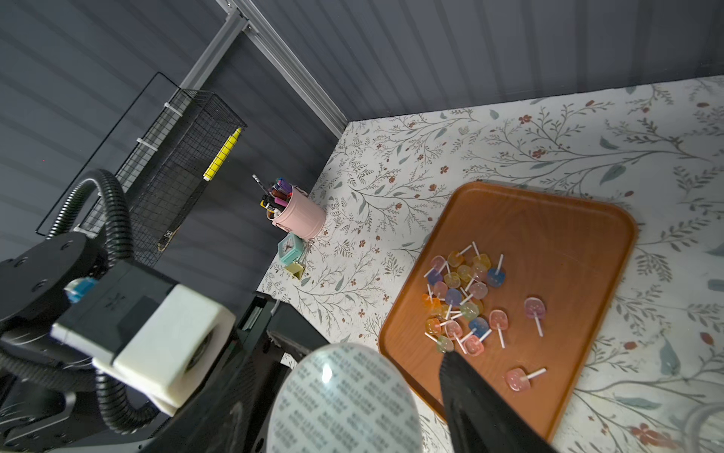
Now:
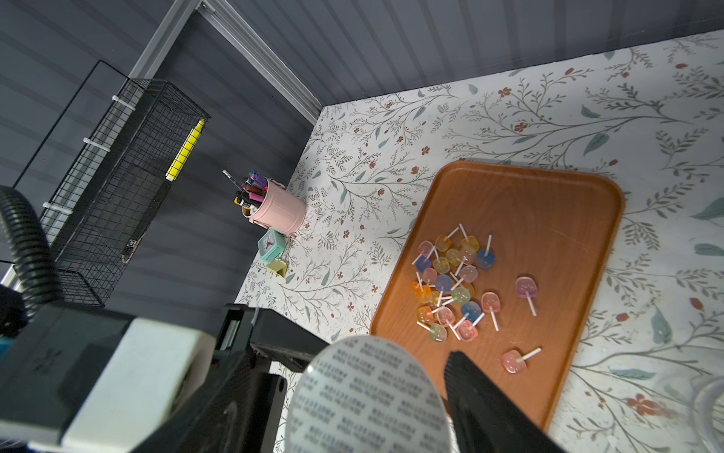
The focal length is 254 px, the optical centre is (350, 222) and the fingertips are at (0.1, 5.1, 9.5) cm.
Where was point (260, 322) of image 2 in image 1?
[278, 313]
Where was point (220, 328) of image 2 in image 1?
[245, 311]
